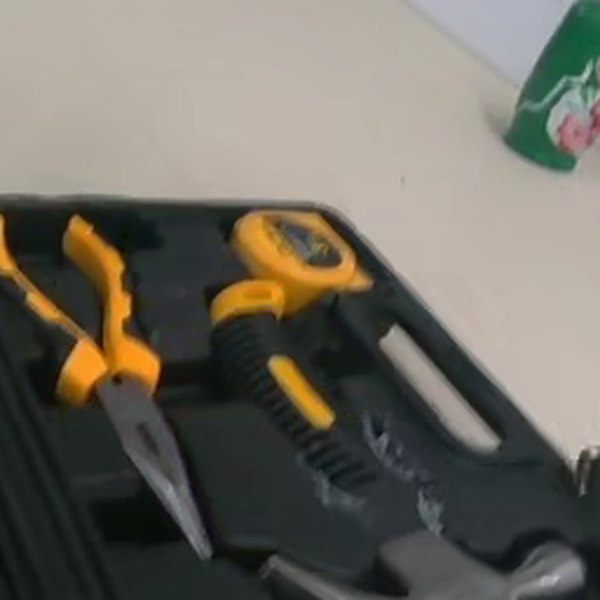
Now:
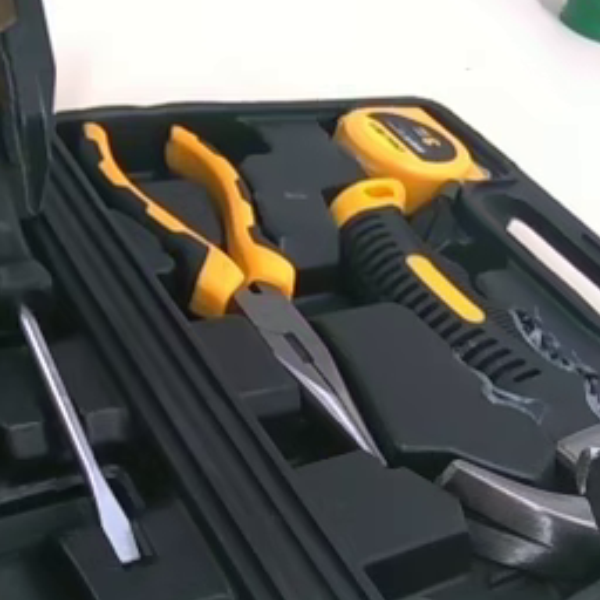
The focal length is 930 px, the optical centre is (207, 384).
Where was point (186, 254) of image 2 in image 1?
[56, 341]
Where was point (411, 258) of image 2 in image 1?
[273, 360]
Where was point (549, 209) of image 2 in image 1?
[421, 321]
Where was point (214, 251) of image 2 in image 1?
[84, 340]
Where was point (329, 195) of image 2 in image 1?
[209, 294]
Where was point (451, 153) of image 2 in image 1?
[336, 260]
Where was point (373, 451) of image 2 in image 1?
[201, 542]
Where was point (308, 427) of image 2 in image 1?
[140, 515]
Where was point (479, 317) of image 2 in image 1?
[328, 420]
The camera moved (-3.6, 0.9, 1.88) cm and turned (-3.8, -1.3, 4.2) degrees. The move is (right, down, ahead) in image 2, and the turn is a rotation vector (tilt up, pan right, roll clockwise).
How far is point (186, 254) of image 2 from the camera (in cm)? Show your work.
Same point in image 1: (56, 341)
Lens distortion: small
With the camera's turn undone = (56, 341) rotated by (3.8, 1.3, -4.2) degrees = (72, 290)
Shift in x = 72 - 186 = -114 px
Pixels from centre = 72 - 207 = -135 px
Depth = (focal length · move right - pixels from centre · move ahead) / shift = (930 · (-3.6) - (-135) · 1.88) / (-114) = (-3348 - (-253.8)) / (-114) = -3094.2 / (-114) = 27.1 cm
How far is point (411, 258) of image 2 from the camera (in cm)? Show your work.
Same point in image 1: (273, 360)
Lens distortion: small
With the camera's turn undone = (273, 360) rotated by (3.8, 1.3, -4.2) degrees = (290, 292)
Shift in x = 290 - 411 = -121 px
Pixels from centre = 290 - 207 = 83 px
Depth = (focal length · move right - pixels from centre · move ahead) / shift = (930 · (-3.6) - 83 · 1.88) / (-121) = (-3348 - 156.04) / (-121) = -3504.04 / (-121) = 29.0 cm
